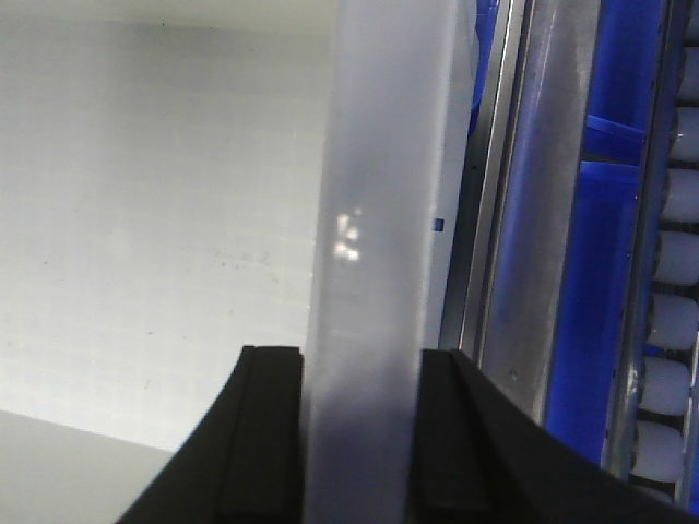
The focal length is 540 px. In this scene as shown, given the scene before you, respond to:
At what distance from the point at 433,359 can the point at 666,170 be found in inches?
10.70

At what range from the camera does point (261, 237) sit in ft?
1.030

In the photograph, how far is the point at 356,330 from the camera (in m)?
0.083

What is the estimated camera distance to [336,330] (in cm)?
8.3

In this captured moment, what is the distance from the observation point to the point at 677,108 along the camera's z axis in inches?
12.51

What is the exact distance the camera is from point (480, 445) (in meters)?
0.085

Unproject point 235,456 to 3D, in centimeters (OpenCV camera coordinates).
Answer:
(-1.7, 3.1, 8.0)

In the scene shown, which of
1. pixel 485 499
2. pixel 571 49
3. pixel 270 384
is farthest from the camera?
pixel 571 49

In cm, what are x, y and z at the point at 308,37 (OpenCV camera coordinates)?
(-2.3, -11.9, 31.1)

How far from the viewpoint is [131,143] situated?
0.310 metres

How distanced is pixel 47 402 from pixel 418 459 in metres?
0.335

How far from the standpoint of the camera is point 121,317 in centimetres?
31.2

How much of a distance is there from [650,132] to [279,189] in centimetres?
22.1

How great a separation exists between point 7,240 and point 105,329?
0.308 feet

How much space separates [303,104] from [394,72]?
243 millimetres

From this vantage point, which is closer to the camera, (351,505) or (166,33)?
(351,505)

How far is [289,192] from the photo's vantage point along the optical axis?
31.9cm

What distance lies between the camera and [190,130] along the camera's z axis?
307mm

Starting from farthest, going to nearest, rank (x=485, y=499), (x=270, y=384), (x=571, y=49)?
(x=571, y=49) → (x=270, y=384) → (x=485, y=499)

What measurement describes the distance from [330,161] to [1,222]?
12.98 inches

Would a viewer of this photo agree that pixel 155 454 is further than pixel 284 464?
Yes

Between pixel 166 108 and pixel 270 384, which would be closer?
pixel 270 384

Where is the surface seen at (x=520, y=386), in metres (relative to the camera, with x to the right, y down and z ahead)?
(0.088, 0.073, 0.279)
